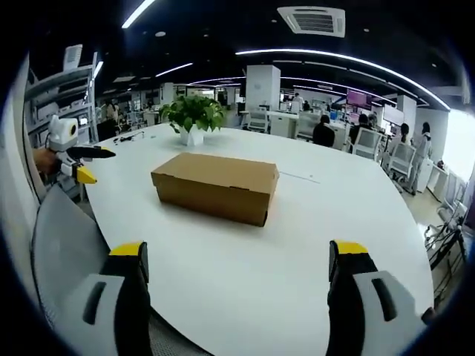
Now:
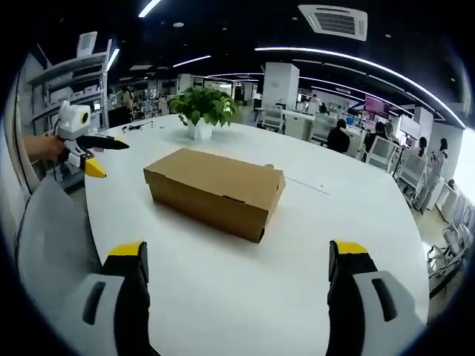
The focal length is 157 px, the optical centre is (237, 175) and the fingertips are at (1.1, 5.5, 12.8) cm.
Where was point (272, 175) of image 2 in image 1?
[267, 167]
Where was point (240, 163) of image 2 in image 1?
[238, 160]
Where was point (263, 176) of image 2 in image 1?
[259, 169]
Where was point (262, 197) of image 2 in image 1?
[262, 185]
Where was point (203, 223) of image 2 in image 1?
[210, 215]
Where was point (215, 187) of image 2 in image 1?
[220, 180]
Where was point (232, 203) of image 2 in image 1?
[238, 192]
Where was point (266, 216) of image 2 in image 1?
[268, 200]
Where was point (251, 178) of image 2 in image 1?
[250, 171]
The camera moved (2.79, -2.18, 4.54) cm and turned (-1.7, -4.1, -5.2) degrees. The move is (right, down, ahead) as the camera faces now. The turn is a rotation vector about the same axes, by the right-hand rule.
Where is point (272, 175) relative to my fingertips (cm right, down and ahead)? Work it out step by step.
Match in image 1: (267, 167)
Lens distortion: too large to triangulate
Depth: about 33.3 cm
Right of the camera = (x - centre x) * depth / focal length = (272 - 237) * 33.3 / 157 = 7.4 cm
Down from the camera = (y - centre y) * depth / focal length = (175 - 175) * 33.3 / 157 = 0.0 cm
Offset = (right, down, depth) - fingertips = (7.4, 0.0, 33.3) - (1.1, 5.5, 12.8) = (6.3, -5.5, 20.5) cm
If I closed now, would that point be between the fingertips? no
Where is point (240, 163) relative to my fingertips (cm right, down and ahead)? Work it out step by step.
Match in image 1: (238, 160)
Lens distortion: too large to triangulate
Depth: about 37.7 cm
Right of the camera = (x - centre x) * depth / focal length = (240 - 237) * 37.7 / 157 = 0.7 cm
Down from the camera = (y - centre y) * depth / focal length = (163 - 175) * 37.7 / 157 = -2.9 cm
Offset = (right, down, depth) - fingertips = (0.7, -2.9, 37.7) - (1.1, 5.5, 12.8) = (-0.4, -8.4, 24.9) cm
If I closed now, would that point be between the fingertips? no
